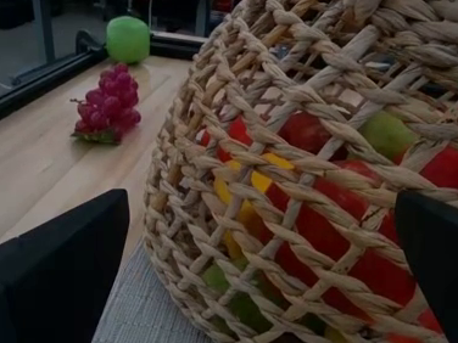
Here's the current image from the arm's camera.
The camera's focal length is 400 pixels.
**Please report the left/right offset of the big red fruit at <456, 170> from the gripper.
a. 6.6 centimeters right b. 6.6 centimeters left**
a. 6.6 centimeters right

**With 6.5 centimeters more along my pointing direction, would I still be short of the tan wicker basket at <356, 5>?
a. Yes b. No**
b. No

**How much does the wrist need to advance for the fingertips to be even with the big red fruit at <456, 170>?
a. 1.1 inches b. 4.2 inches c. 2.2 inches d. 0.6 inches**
a. 1.1 inches

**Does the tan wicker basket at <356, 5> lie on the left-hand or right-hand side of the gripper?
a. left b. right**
b. right

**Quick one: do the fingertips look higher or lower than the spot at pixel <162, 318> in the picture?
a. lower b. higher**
b. higher

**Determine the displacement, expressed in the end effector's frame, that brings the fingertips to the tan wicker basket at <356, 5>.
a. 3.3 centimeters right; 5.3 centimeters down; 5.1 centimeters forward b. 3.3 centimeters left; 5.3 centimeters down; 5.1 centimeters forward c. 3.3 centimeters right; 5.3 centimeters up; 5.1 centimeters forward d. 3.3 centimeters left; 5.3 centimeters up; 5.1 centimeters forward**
c. 3.3 centimeters right; 5.3 centimeters up; 5.1 centimeters forward

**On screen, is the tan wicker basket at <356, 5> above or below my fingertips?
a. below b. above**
b. above

